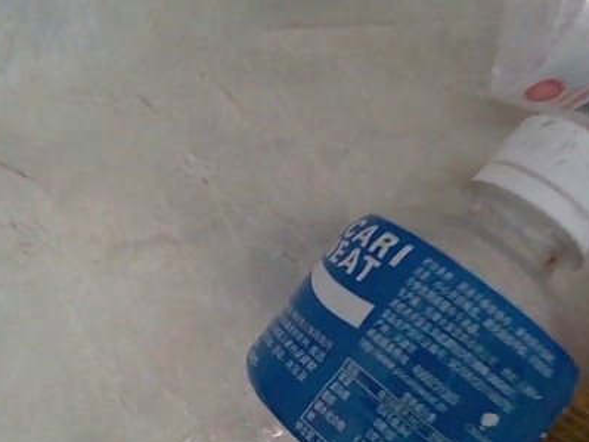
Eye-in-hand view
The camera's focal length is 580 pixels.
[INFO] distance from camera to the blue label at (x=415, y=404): 4 in.
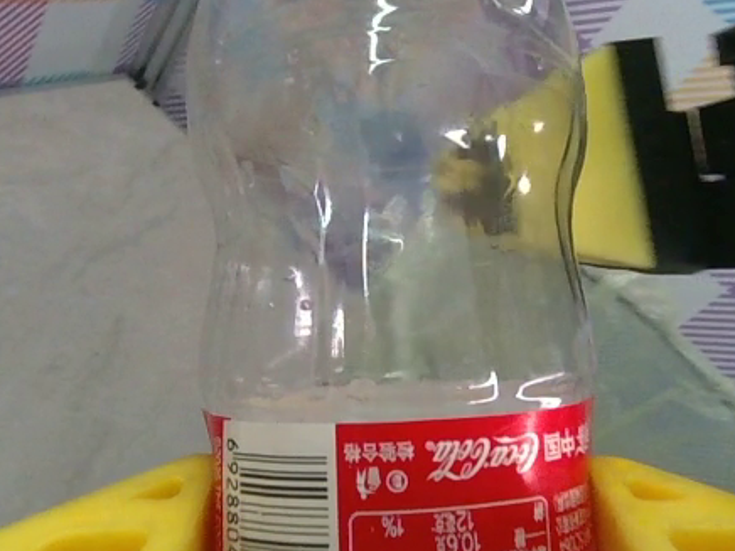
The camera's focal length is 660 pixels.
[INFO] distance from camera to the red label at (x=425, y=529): 3 in.
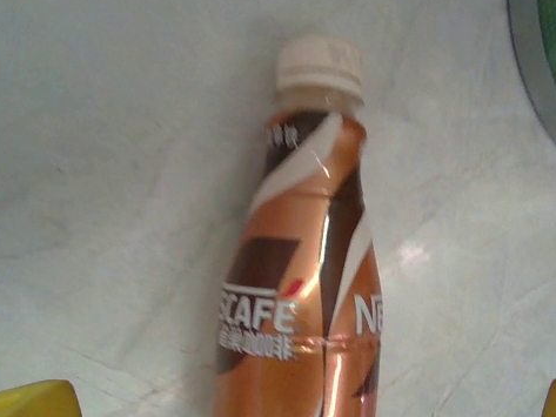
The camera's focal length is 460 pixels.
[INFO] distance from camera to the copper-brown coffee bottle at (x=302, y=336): 5 in.
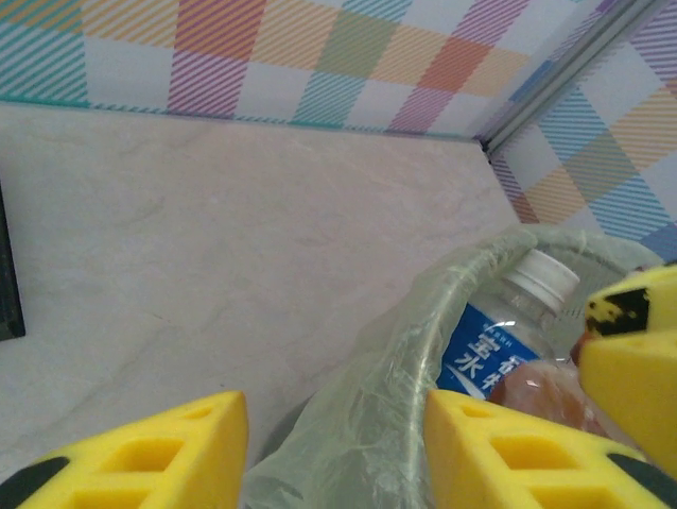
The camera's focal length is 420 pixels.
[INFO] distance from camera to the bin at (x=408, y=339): 6 in.
